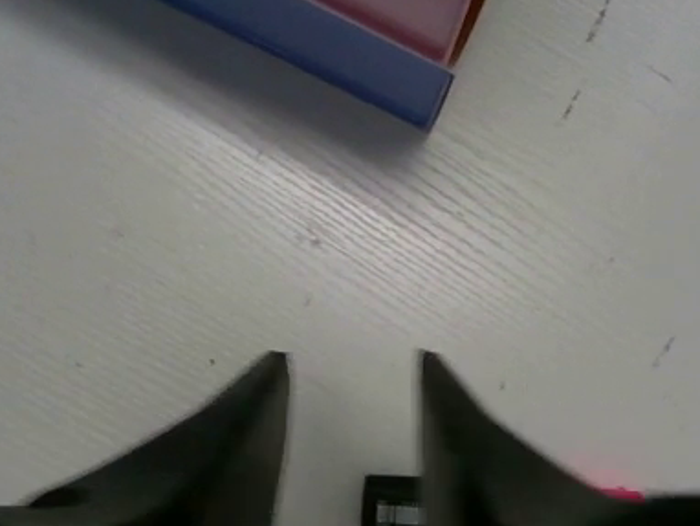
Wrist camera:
How far is the spot at 46,74 from where the picture was taken (centimetres)? Reply in plain English. -> Estimated at 28.8 cm.
How far is the spot at 206,349 from where the picture was taken (centimetres)? Reply in plain English. -> Estimated at 27.9 cm.
How far is the spot at 101,389 from where the picture was taken (centimetres)? Reply in plain English. -> Estimated at 27.9 cm.
How far is the spot at 10,361 from where the picture was taken (centimetres)? Reply in plain English. -> Estimated at 28.0 cm.
How far is the spot at 629,347 from where the picture was taken (centimetres)? Reply in plain English. -> Estimated at 27.6 cm.
How far is the spot at 147,198 from where the picture was taken (centimetres)? Reply in plain English. -> Estimated at 28.3 cm.
camera to the spot at 13,360 distance pls
Use centimetres. Reply in plain English. -> The depth is 28.0 cm.
